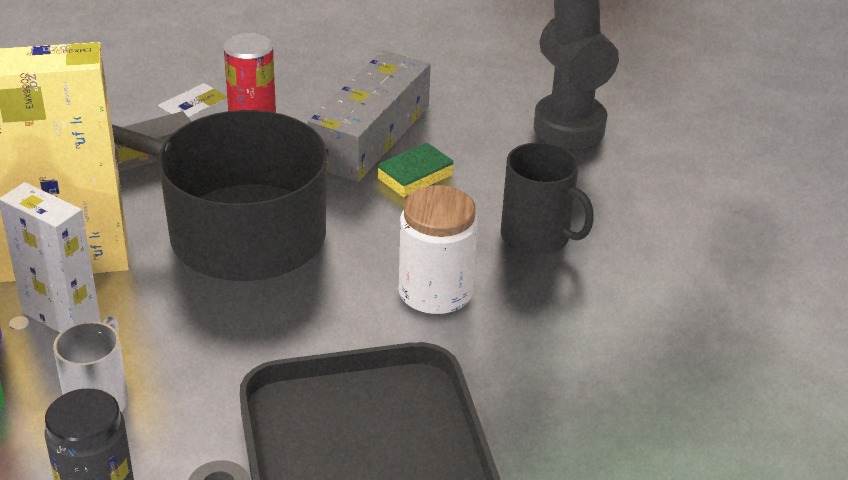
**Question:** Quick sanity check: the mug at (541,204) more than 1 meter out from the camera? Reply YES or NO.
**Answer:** YES

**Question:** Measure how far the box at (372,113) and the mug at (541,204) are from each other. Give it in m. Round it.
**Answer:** Approximately 0.3 meters

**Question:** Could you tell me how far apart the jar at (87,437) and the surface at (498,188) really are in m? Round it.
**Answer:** Approximately 0.7 meters

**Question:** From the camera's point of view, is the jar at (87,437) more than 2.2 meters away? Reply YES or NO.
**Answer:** NO

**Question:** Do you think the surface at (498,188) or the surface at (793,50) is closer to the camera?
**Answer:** The surface at (498,188)

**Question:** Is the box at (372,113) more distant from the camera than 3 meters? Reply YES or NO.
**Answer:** NO

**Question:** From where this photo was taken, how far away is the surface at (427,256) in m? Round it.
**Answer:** Approximately 1.4 meters

